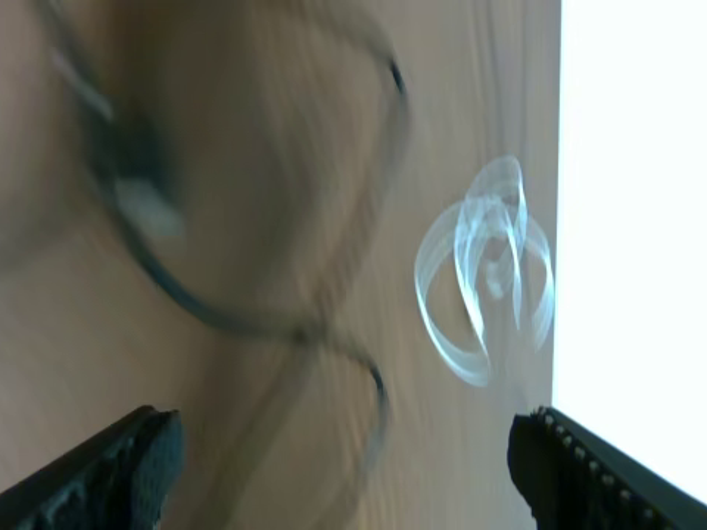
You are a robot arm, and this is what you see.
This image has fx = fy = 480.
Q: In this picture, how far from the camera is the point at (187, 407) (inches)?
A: 9.2 inches
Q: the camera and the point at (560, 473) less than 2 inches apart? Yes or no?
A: No
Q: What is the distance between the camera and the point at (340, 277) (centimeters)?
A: 29.7 centimeters
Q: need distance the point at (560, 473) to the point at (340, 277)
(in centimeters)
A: 21.8 centimeters
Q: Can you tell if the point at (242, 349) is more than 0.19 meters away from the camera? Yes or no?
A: Yes
